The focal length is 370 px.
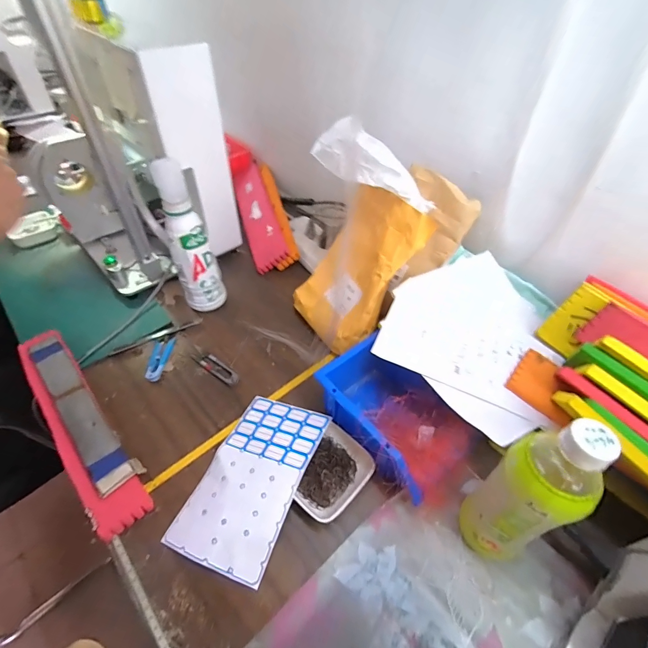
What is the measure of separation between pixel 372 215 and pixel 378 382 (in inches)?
9.71

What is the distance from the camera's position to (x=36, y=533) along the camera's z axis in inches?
38.79

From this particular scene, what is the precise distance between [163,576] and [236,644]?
0.320ft

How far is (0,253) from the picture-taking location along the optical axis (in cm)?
75.4

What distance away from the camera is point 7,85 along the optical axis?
133.9 centimetres

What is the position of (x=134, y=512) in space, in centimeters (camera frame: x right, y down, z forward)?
(-21.3, 21.2, 41.2)

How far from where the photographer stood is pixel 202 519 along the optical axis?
40.4cm

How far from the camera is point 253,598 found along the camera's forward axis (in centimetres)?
36.6

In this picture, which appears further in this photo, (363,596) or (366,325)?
(366,325)

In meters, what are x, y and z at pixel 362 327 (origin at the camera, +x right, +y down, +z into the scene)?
(0.055, 0.004, 0.524)

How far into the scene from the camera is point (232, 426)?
48.8cm

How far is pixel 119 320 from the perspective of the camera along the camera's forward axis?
0.61 meters

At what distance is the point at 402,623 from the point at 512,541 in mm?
132

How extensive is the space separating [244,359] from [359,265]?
227 millimetres

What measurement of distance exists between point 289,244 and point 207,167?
0.644 feet

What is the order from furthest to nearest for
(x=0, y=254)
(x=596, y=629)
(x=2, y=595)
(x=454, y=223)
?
(x=2, y=595) → (x=0, y=254) → (x=454, y=223) → (x=596, y=629)

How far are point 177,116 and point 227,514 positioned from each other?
1.781ft

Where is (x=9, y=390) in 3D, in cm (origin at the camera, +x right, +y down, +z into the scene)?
(-60.2, 12.7, 70.1)

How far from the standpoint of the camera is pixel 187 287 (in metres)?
0.59

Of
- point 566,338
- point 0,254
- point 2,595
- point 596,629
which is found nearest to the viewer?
point 596,629

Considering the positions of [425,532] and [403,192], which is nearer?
[425,532]

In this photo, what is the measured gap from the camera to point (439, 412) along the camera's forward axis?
0.43 m

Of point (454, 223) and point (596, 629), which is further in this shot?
point (454, 223)
